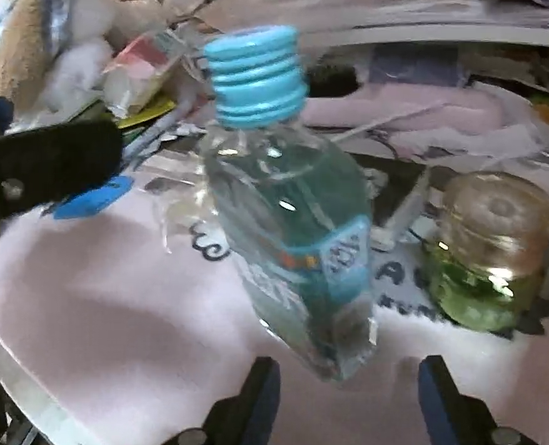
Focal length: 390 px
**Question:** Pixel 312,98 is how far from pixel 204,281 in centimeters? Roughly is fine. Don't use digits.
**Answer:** Sixteen centimetres

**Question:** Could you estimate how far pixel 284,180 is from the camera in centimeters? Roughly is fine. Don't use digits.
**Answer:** Nine centimetres

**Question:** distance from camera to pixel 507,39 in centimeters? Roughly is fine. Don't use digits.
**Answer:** Twenty-one centimetres

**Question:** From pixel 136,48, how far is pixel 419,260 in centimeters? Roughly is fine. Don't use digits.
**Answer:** Thirty-one centimetres

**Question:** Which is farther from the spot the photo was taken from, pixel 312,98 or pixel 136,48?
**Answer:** Pixel 136,48

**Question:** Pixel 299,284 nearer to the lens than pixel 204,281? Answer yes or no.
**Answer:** Yes

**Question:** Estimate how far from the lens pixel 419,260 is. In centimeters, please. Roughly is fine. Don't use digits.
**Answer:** Seventeen centimetres

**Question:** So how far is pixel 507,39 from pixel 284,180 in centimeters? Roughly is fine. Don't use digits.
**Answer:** Twenty-three centimetres

